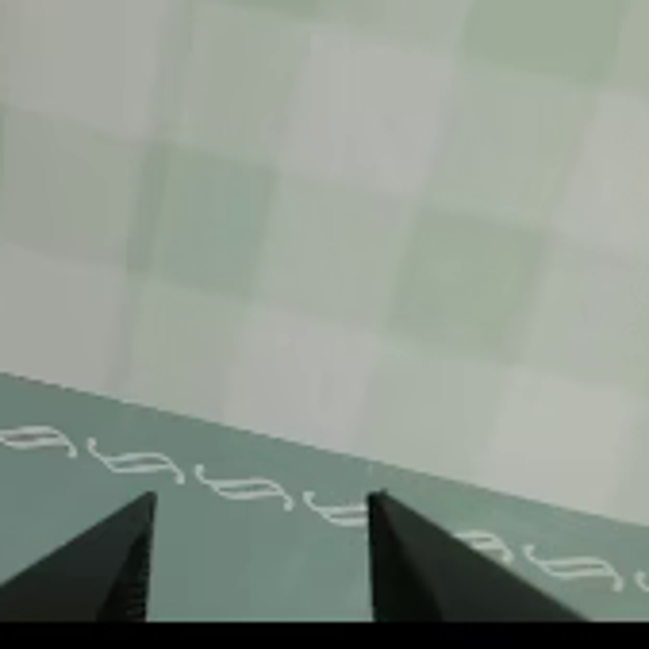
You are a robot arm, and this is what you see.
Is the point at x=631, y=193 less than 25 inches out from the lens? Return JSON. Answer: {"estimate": true}
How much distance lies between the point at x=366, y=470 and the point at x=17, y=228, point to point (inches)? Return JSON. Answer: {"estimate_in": 5.1}
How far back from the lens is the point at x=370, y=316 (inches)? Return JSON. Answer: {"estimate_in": 10.3}
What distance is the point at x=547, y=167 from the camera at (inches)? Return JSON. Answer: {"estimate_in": 9.8}
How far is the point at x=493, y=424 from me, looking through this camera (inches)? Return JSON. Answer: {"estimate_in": 10.6}
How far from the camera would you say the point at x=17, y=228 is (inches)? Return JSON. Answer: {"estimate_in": 10.1}
